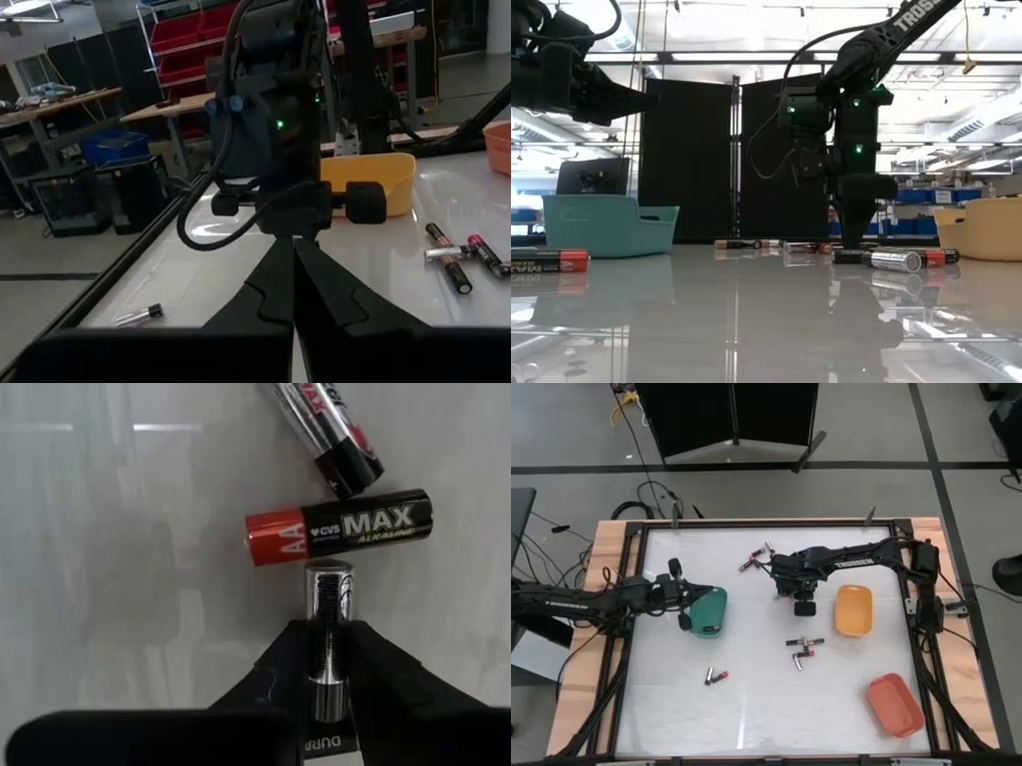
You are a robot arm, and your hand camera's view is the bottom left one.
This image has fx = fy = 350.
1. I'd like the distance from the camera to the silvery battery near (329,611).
9.2 cm.
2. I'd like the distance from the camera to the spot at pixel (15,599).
10.3 cm.
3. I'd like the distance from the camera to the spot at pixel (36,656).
10.9 cm.
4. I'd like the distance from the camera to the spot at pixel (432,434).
9.0 cm.
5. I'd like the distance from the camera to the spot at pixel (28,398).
8.8 cm.
